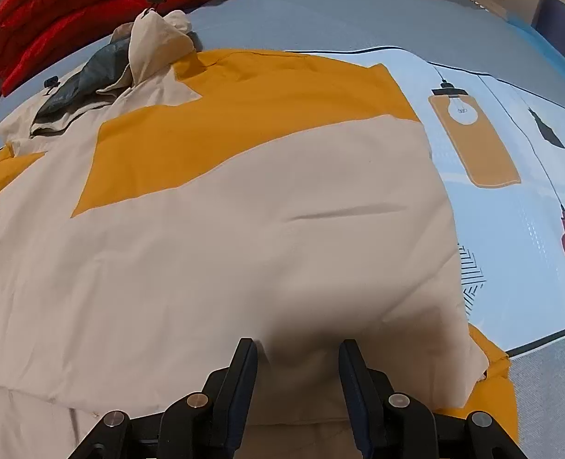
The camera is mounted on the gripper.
Who's farther from the camera here, the spot at pixel (232,328) or the hood at pixel (155,45)? -> The hood at pixel (155,45).
Estimate the camera's range to the jacket at pixel (225,244). -> 131 millimeters.
What is the distance between the hood at pixel (155,45) and the jacket at pixel (225,244), measured point to point? -> 193 millimeters.
Nearer to camera: the spot at pixel (364,417), or the spot at pixel (192,379)? -> The spot at pixel (364,417).
farther from camera: the spot at pixel (460,72) or the spot at pixel (264,280)? -> The spot at pixel (460,72).
In this picture, how far from the camera is the spot at pixel (301,226)? -> 131 millimeters.
Estimate the real-world distance between the spot at pixel (460,72) and the spot at pixel (192,379). -> 391 millimeters.
